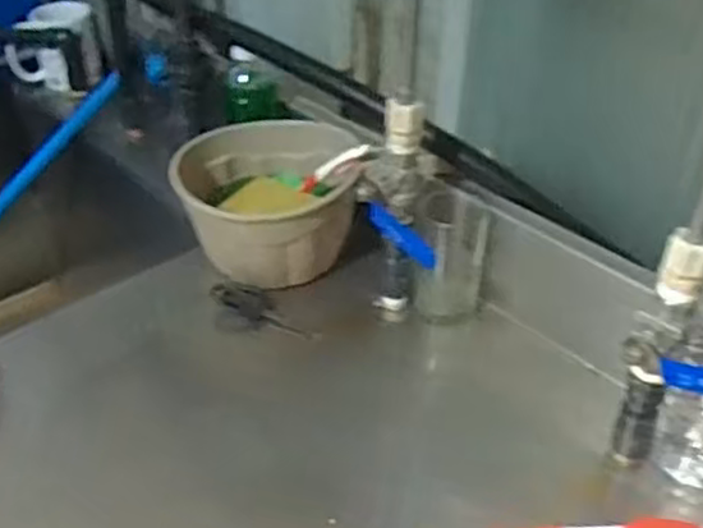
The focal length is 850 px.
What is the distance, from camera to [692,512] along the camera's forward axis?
64.3 centimetres

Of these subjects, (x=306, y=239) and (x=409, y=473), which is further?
(x=409, y=473)

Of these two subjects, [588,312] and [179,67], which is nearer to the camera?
[588,312]

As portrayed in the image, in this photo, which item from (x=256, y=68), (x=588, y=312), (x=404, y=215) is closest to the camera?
(x=404, y=215)

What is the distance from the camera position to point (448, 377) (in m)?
0.835

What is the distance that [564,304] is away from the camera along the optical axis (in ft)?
2.633

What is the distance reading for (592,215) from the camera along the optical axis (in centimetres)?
75.8

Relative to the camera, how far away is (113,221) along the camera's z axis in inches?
55.27

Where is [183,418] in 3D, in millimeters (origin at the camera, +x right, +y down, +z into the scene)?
(-173, 159, 869)

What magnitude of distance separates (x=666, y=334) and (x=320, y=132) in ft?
1.431

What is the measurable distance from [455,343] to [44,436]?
39.2 cm

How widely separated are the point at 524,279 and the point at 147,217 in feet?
2.701

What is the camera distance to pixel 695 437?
0.623 m

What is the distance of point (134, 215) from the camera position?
1.421 metres

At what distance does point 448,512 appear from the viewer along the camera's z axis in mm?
878

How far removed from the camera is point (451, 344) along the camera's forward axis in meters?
0.831

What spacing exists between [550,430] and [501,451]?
2.17 inches

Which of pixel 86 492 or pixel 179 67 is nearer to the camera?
pixel 86 492

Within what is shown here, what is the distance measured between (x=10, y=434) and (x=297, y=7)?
53.1 centimetres

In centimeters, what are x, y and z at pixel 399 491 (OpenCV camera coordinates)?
(5.1, 24.2, 90.5)

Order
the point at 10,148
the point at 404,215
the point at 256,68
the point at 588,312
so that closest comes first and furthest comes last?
the point at 404,215 → the point at 588,312 → the point at 256,68 → the point at 10,148

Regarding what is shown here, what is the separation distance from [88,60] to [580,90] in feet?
2.318

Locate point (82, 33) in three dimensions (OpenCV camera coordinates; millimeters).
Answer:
(-358, -306, 1134)
